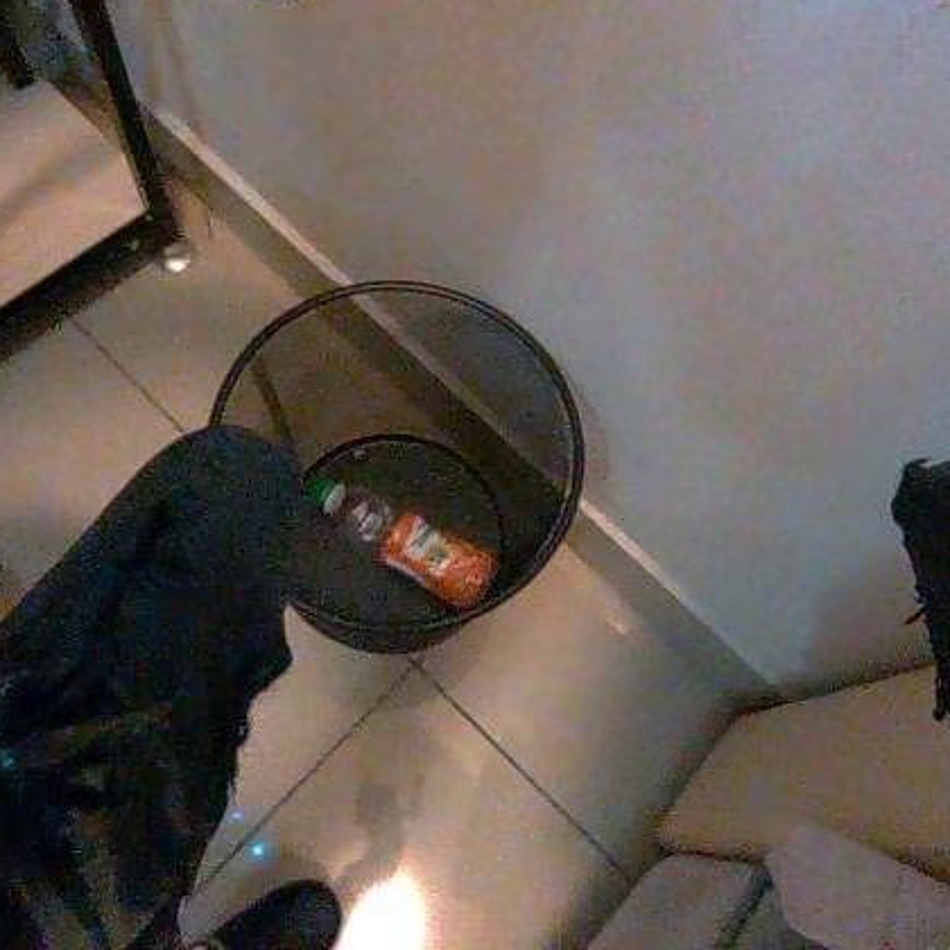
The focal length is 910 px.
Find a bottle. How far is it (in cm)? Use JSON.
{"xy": [430, 555], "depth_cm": 78.6}
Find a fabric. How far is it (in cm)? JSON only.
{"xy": [44, 813], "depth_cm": 5.9}
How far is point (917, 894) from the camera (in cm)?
36.3
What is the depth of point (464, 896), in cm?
76.6
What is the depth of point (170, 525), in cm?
7.6
